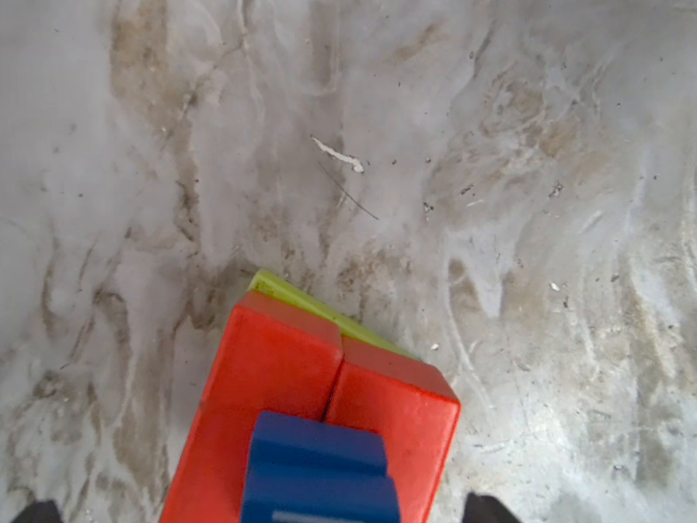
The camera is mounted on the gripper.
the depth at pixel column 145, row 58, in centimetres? ~16.4 cm.
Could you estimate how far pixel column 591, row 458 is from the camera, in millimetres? ~181 mm.
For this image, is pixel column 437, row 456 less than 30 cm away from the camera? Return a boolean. True
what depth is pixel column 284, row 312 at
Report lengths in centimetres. ~13.9 cm.
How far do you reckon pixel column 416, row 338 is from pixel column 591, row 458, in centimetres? ~6.4 cm.
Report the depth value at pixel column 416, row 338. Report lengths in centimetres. ~17.6 cm.
